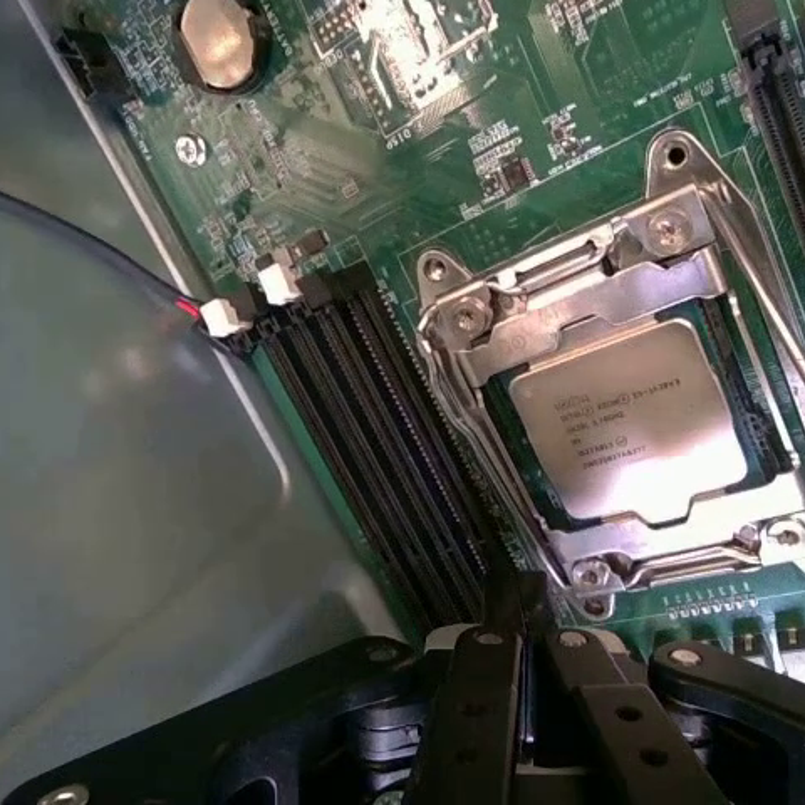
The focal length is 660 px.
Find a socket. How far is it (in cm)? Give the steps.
Pixel: (643, 426)
Edges: (478, 462), (760, 355)
Apparent size = √((760 - 478)² + (462 - 355)²) = 302 px
Real size ≈ 7.0 cm
Distance = focal length × real size / apparent size = 660 × 7.0 / 302 = 15.3 cm
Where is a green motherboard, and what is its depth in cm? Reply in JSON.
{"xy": [586, 101], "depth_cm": 13.0}
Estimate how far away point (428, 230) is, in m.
0.152
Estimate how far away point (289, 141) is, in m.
0.156
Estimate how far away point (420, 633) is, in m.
0.201
